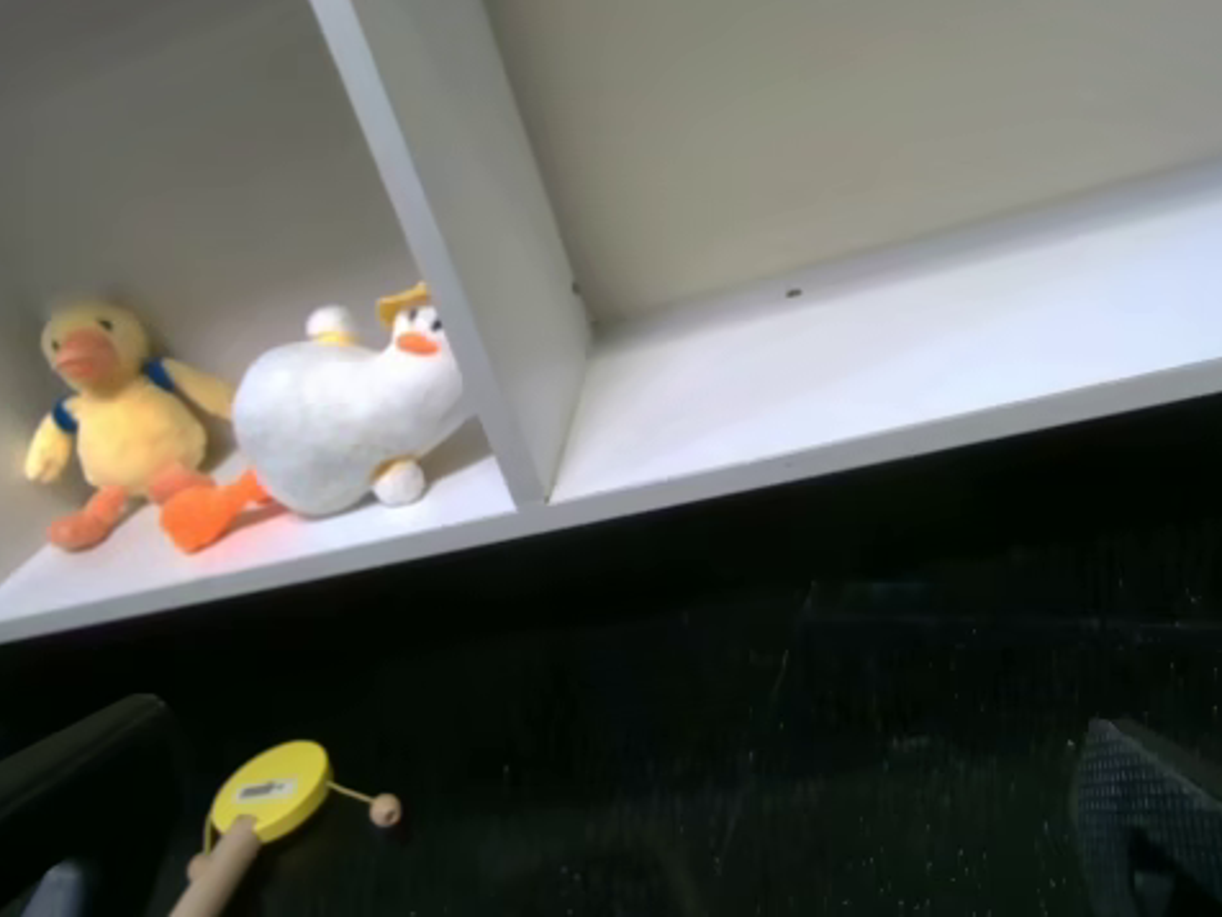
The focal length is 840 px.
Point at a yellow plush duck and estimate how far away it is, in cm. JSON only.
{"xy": [132, 425], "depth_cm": 44.6}
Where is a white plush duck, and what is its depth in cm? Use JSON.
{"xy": [342, 407], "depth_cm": 34.3}
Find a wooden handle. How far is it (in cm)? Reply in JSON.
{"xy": [222, 869], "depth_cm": 31.3}
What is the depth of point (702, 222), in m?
0.461
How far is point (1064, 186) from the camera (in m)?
0.436
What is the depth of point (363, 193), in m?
0.437
